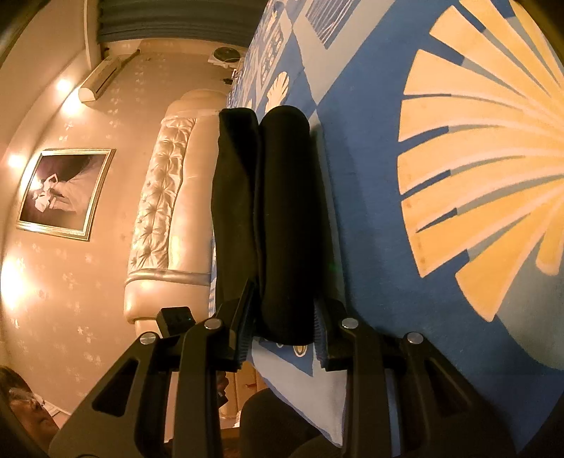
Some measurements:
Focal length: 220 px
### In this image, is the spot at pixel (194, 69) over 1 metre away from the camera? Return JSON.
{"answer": true}

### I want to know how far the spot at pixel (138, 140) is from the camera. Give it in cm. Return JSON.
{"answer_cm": 152.4}

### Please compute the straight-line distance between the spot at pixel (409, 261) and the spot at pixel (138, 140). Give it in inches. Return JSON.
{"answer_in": 84.5}

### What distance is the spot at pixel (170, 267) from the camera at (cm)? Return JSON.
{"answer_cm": 107.6}

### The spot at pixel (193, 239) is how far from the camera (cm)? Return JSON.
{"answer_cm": 114.6}

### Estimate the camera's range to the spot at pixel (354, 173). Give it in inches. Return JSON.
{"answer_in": 4.4}

